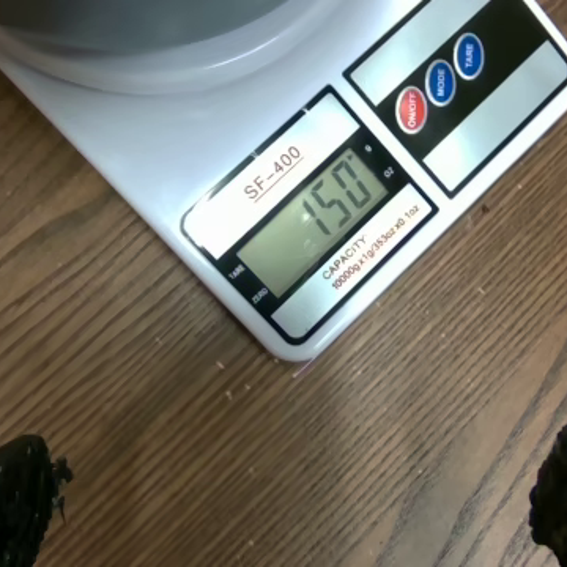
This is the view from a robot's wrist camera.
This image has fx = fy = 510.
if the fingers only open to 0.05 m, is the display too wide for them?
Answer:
No.
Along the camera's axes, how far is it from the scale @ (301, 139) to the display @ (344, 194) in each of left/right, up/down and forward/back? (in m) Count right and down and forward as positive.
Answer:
[0.014, 0.017, 0.002]
